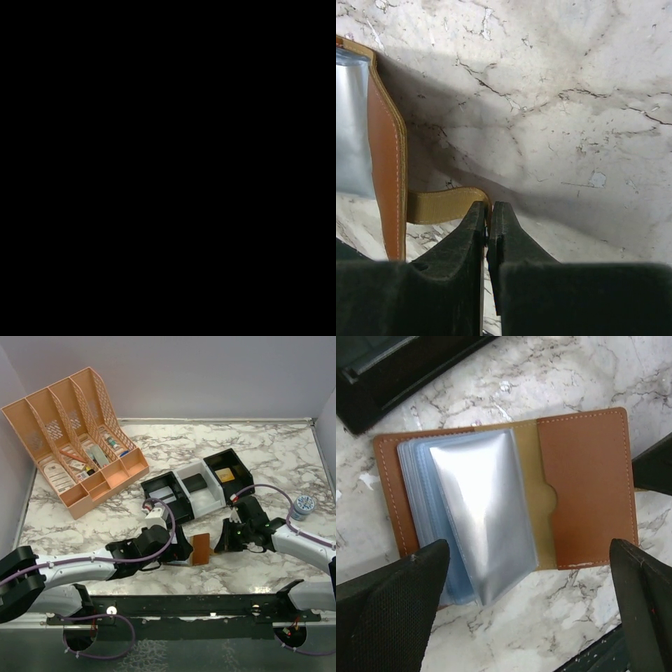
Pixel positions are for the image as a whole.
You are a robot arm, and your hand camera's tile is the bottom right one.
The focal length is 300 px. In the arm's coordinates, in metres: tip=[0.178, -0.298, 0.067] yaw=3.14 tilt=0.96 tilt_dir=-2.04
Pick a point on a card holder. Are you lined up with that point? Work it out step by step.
Card holder: pixel (587, 482)
Going straight down, the gripper lands at: (497, 536)
Gap right in the image: about 0.058 m
Gap up in the image: about 0.032 m
Image right, in the arm's axes = (cos(yaw), sin(yaw)) = (cos(3.14), sin(3.14)) = (-1.000, 0.002)
Image up, in the arm's axes = (-sin(yaw), cos(yaw)) = (-0.002, -1.000)
Move = gap right * image right + gap up * image up = 0.058 * (-1.000, 0.002) + 0.032 * (-0.002, -1.000) = (-0.058, -0.032) m
New position = tip + move = (0.178, -0.298) + (-0.058, -0.032) = (0.120, -0.330) m
Length of the move = sqrt((-0.058)^2 + (-0.032)^2) = 0.066 m
Lined up (within 0.02 m)? 0.066 >= 0.02, so no
